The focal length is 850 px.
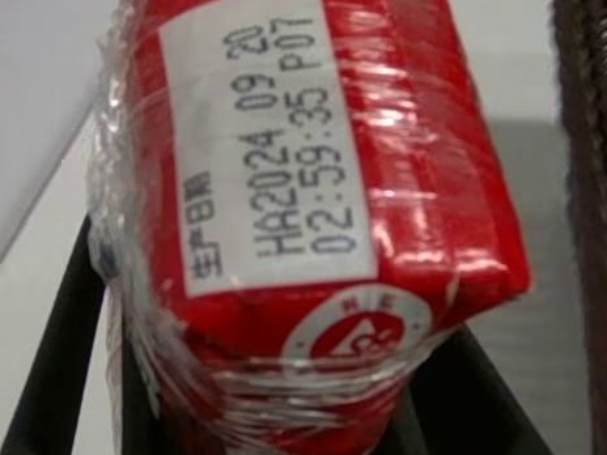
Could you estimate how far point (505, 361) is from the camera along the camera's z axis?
1.135ft

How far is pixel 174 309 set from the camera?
61 mm

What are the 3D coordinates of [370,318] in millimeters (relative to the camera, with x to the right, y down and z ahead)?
(5, 7, 62)

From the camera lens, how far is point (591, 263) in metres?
0.25

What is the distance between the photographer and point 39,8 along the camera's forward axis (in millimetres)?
399

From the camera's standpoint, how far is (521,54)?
47.7 cm

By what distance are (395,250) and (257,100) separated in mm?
17

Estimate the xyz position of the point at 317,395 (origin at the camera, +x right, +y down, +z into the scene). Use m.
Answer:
(0.001, 0.014, 0.069)

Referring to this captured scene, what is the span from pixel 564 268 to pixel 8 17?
0.27 m

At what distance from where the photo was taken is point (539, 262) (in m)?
0.38

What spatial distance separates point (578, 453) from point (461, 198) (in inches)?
11.03

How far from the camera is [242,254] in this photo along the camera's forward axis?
61mm

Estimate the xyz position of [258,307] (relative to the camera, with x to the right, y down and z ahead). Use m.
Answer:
(-0.003, 0.006, 0.060)

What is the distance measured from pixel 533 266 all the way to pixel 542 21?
18.1cm

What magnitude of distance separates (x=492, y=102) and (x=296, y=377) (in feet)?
1.33

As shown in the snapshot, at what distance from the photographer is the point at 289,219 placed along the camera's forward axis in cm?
6.2

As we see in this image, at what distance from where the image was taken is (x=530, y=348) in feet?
1.15
